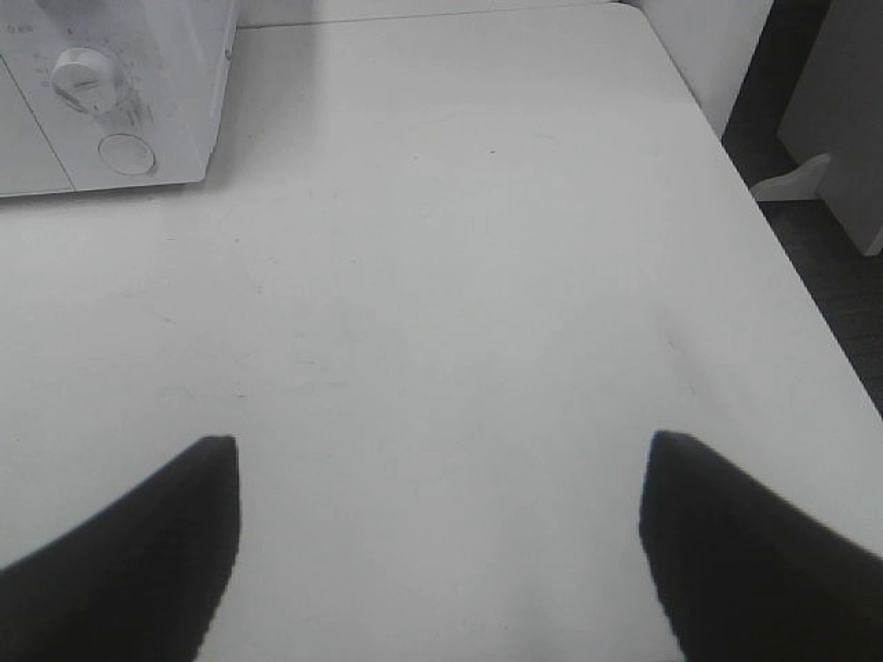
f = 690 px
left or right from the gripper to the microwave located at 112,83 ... left
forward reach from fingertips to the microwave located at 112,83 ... 13.6 inches
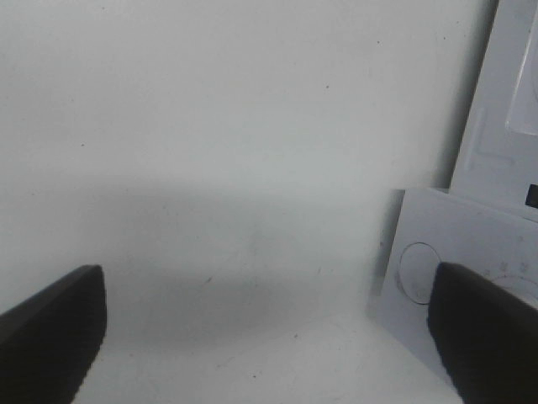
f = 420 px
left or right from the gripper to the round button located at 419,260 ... right
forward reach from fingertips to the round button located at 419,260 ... 4.6 inches
